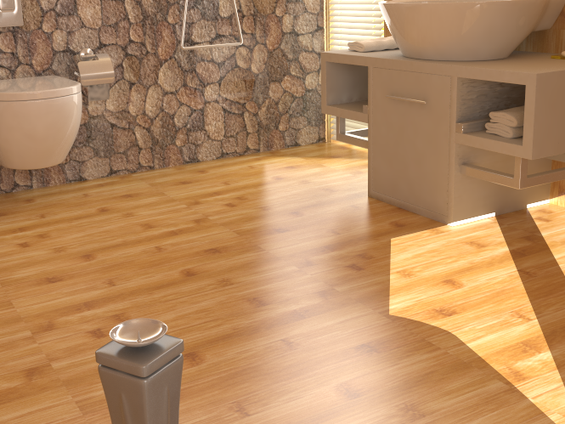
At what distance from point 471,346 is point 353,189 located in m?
1.44

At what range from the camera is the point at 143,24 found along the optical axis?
343cm

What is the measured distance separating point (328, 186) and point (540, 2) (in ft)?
3.75

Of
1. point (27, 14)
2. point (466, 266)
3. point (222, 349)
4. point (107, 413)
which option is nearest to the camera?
point (107, 413)

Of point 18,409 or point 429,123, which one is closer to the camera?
point 18,409

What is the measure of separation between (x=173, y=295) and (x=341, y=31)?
2.17 meters

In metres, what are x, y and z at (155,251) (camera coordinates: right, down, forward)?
(-0.43, 0.13, 2.55)

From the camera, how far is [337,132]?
3.28 meters

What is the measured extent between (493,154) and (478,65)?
37 cm

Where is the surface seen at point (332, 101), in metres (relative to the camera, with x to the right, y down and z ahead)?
(0.22, -0.48, 3.27)

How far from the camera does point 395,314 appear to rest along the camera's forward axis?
2042 millimetres

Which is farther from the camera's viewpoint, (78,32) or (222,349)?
(78,32)

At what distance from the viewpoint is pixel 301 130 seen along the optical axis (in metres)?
4.04

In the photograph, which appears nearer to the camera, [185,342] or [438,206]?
[185,342]

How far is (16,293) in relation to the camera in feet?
7.30

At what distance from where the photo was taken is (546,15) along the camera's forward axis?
8.99 feet

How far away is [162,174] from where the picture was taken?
3573 mm

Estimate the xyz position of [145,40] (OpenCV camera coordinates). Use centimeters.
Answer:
(-64, -80, 346)

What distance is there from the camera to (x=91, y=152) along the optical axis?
3.45 metres

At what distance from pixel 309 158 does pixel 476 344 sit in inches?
80.6

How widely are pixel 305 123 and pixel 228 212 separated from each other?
1236 mm

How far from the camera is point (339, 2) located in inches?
156

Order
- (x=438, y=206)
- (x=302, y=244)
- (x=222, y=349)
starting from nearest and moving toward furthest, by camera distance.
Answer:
(x=222, y=349)
(x=302, y=244)
(x=438, y=206)
